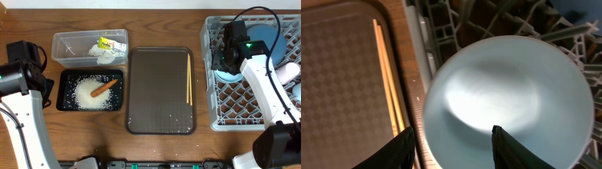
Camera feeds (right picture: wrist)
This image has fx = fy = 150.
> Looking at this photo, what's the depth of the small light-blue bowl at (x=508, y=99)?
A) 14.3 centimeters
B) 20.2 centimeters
A
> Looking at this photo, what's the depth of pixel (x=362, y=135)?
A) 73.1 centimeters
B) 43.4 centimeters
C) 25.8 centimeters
C
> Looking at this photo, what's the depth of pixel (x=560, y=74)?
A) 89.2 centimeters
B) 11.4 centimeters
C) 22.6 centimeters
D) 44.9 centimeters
B
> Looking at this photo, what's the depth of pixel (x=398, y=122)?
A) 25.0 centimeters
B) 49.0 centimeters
A
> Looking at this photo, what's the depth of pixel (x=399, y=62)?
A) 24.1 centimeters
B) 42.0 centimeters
A
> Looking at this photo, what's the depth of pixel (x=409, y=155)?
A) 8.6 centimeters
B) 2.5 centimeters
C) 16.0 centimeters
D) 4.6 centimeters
A
